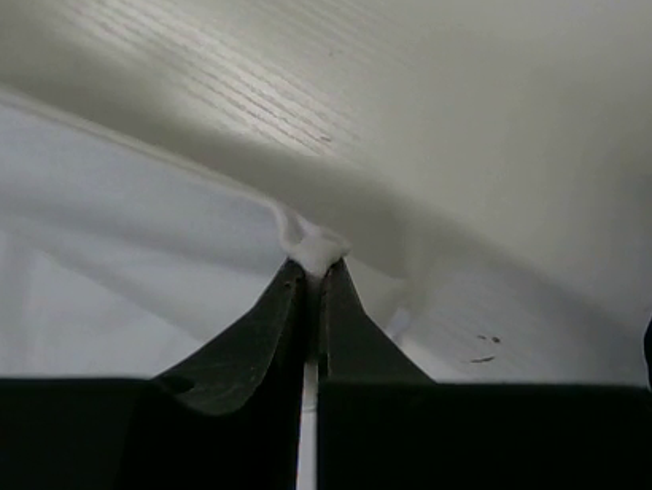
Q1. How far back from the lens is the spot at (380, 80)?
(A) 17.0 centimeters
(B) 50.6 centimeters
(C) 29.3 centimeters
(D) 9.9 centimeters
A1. (C) 29.3 centimeters

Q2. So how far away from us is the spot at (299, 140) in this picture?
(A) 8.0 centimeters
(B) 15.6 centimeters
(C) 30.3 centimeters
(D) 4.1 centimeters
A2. (C) 30.3 centimeters

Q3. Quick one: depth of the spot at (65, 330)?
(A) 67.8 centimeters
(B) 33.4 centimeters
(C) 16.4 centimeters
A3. (B) 33.4 centimeters

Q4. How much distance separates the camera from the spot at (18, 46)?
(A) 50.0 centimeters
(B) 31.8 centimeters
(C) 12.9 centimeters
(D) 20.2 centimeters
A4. (B) 31.8 centimeters

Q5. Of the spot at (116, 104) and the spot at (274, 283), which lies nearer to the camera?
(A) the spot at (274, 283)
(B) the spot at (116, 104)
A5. (A) the spot at (274, 283)

